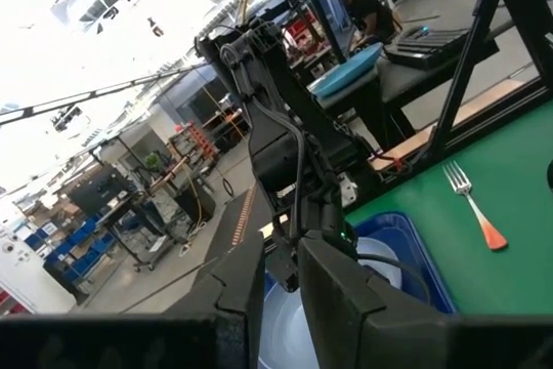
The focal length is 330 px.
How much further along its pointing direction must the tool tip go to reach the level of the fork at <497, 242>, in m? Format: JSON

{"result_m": 0.269}

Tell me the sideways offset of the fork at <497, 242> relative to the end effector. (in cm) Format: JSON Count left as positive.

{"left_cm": -29.8}

